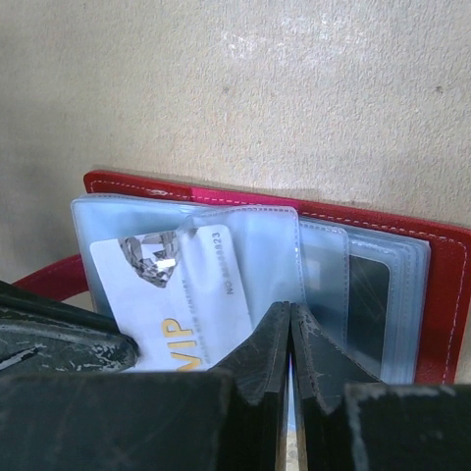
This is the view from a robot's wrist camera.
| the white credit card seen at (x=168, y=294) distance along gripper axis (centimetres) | 1.4 |
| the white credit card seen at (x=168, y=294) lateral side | left |
